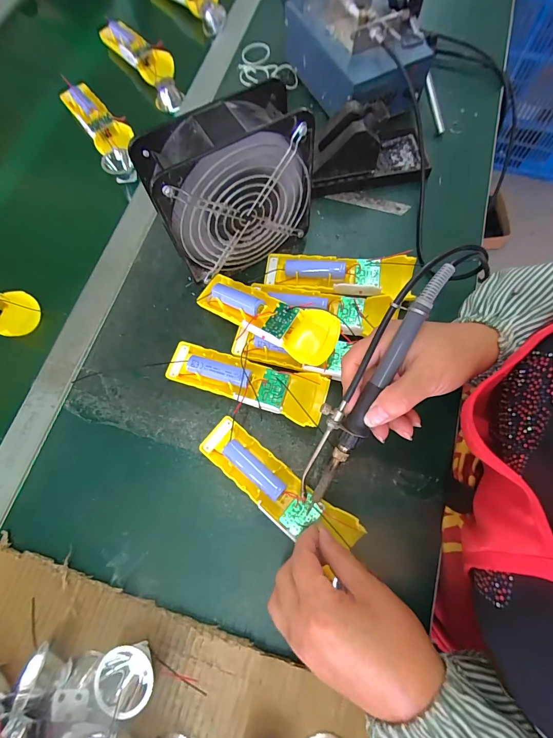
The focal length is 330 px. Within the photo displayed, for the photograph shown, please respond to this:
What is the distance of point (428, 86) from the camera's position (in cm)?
43.3

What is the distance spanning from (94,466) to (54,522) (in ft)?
0.194

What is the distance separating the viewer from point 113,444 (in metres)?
0.336

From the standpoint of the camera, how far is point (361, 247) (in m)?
0.407

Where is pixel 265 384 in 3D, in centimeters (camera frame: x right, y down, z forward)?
(-1.0, 1.5, 32.3)

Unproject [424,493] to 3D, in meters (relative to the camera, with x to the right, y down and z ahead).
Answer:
(0.138, 0.116, 0.310)

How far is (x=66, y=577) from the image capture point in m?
0.291

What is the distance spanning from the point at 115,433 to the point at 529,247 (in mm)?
1482

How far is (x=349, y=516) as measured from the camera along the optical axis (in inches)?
11.11

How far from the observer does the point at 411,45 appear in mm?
403

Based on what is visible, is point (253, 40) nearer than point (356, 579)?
No

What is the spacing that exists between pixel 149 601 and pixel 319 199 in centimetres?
46.4

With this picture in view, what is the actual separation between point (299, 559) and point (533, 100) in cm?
159.7

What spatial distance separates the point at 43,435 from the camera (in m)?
0.342

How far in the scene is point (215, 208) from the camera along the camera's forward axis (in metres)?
0.293

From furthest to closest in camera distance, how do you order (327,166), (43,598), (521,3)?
(521,3)
(327,166)
(43,598)

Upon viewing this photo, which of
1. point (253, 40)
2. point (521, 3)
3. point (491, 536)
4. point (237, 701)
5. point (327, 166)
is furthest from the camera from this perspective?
point (521, 3)

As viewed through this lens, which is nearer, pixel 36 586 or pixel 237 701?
pixel 237 701

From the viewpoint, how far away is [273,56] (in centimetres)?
51.7

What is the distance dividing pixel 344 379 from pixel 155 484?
8.36 inches

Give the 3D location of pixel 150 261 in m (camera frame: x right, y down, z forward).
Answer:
(-0.153, -0.130, 0.402)

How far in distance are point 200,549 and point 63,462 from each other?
0.536ft

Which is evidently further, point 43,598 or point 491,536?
point 43,598
